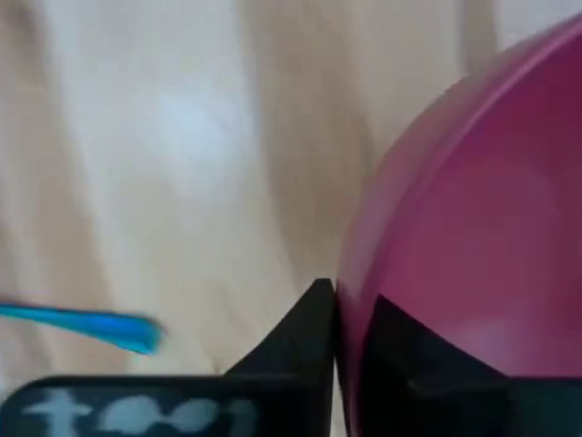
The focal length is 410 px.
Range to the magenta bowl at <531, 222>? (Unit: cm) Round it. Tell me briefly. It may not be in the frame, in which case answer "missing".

It's 13 cm away.

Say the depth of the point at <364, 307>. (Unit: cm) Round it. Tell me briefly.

Estimated at 8 cm.

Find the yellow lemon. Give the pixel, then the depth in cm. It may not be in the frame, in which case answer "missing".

missing

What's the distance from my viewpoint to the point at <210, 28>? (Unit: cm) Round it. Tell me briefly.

Estimated at 18 cm.

